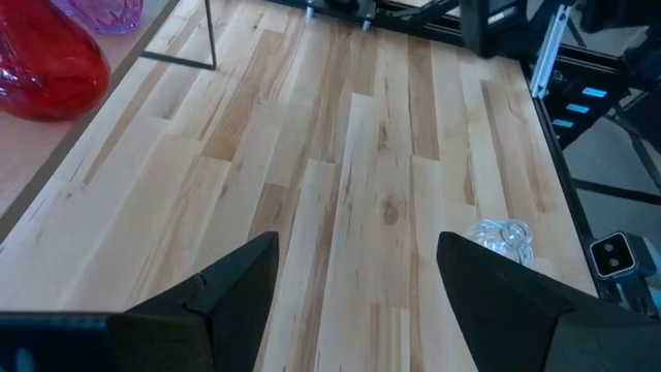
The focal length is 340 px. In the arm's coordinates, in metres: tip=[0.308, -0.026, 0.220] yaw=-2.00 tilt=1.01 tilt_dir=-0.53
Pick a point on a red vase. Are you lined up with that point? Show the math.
Red vase: at (46, 62)
Where the gripper would land if lowered vertically: (303, 369)
Gap right in the image ≈ -0.173 m
Gap up in the image ≈ 0.123 m
Image right, in the arm's axes = (cos(yaw), sin(yaw)) = (cos(-2.00), sin(-2.00)) = (-0.416, -0.909)
Image up, in the arm's axes = (-sin(yaw), cos(yaw)) = (0.909, -0.416)
Move = gap right × image right + gap up × image up = -0.173 × (-0.416, -0.909) + 0.123 × (0.909, -0.416) = (0.184, 0.106) m
Goal = tip + move = (0.308, -0.026) + (0.184, 0.106) = (0.492, 0.080) m
Distance to move = √(0.184² + 0.106²) = 0.212 m
Lined up (within 0.02 m)? 0.212 ≥ 0.02, so no
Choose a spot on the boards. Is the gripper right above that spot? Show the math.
Boards: at (356, 279)
Where the gripper would land if lowered vertically: (303, 369)
Gap right in the image ≈ 0.051 m
Gap up in the image ≈ 0.084 m
Image right, in the arm's axes = (cos(yaw), sin(yaw)) = (cos(-2.00), sin(-2.00)) = (-0.416, -0.909)
Image up, in the arm's axes = (-sin(yaw), cos(yaw)) = (0.909, -0.416)
Move = gap right × image right + gap up × image up = 0.051 × (-0.416, -0.909) + 0.084 × (0.909, -0.416) = (0.055, -0.081) m
Goal = tip + move = (0.308, -0.026) + (0.055, -0.081) = (0.363, -0.107) m
Distance to move = √(0.055² + (-0.081)²) = 0.098 m
Lined up (within 0.02 m)? 0.098 ≥ 0.02, so no
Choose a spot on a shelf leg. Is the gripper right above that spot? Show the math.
Shelf leg: at (211, 32)
Where the gripper would land if lowered vertically: (303, 369)
Gap right in the image ≈ -0.149 m
Gap up in the image ≈ 0.379 m
Image right, in the arm's axes = (cos(yaw), sin(yaw)) = (cos(-2.00), sin(-2.00)) = (-0.416, -0.909)
Image up, in the arm's axes = (-sin(yaw), cos(yaw)) = (0.909, -0.416)
Move = gap right × image right + gap up × image up = -0.149 × (-0.416, -0.909) + 0.379 × (0.909, -0.416) = (0.406, -0.022) m
Goal = tip + move = (0.308, -0.026) + (0.406, -0.022) = (0.714, -0.048) m
Distance to move = √(0.406² + (-0.022)²) = 0.407 m
Lined up (within 0.02 m)? 0.407 ≥ 0.02, so no
